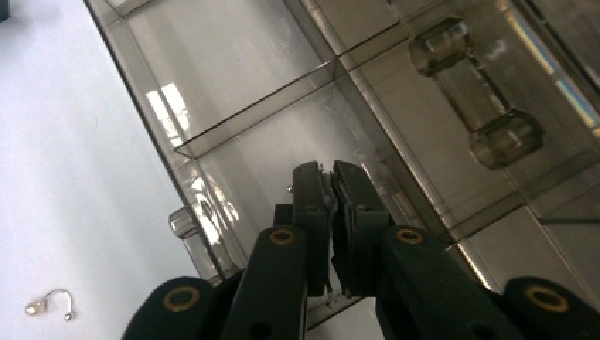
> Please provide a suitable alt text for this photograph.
A black robotic gripper is positioned over a transparent, compartmented plastic box on a pale surface, with a small earring lying nearby.
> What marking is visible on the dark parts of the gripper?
Brass-coloured rings
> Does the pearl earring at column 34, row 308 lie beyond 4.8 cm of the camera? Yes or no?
Yes
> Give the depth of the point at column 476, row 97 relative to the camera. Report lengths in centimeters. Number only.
6.8
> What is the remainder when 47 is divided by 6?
The remainder when 47 is divided by 6 is 5.
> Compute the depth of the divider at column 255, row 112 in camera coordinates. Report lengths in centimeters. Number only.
12.2
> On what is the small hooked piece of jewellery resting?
The small hooked piece of jewellery is resting on the pale tabletop.
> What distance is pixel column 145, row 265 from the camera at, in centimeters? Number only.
11.6
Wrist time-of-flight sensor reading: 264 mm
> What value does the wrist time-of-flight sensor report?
The wrist time-of-flight sensor reports 264 mm.
